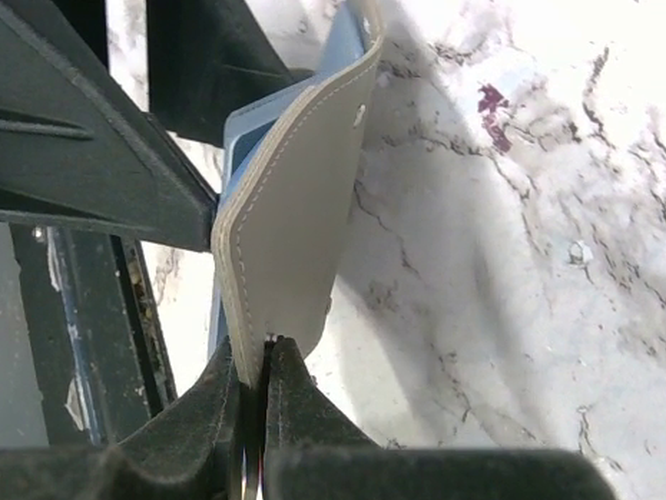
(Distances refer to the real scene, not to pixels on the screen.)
d(pixel (55,406), pixel (585,380)):
34.3 centimetres
camera depth of pixel (55,406):
37.4 centimetres
more distant: pixel (92,315) or pixel (585,380):
Pixel (92,315)
pixel (152,85) → pixel (556,56) length:
14.1 centimetres
camera range to pixel (426,149):
21.6 centimetres
pixel (556,56) depth value:
19.0 centimetres
